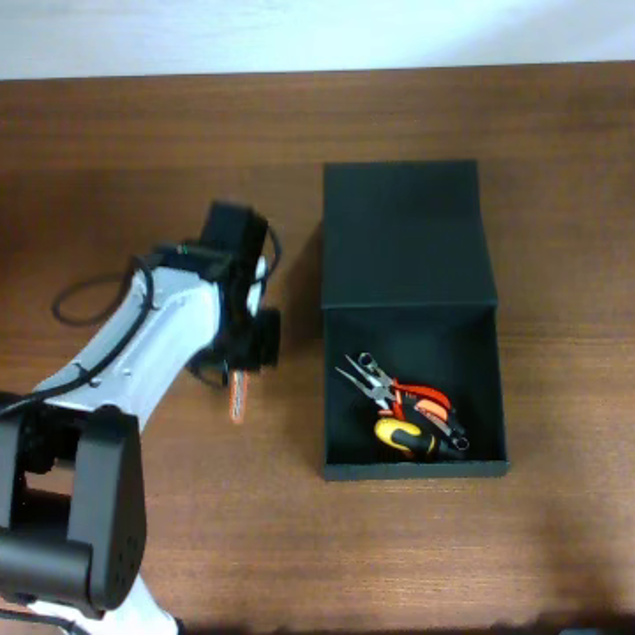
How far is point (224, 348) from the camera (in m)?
0.766
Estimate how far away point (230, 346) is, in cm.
76.1
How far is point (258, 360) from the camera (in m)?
0.809
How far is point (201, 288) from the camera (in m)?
0.607
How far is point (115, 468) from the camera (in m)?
0.455
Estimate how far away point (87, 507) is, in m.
0.459
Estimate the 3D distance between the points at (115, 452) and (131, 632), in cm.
21.0
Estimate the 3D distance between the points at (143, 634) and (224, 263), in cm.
29.3
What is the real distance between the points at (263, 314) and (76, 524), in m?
0.387
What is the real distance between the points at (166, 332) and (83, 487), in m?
0.135
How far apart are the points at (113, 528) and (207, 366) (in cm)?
35.6
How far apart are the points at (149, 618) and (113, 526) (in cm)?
20.6
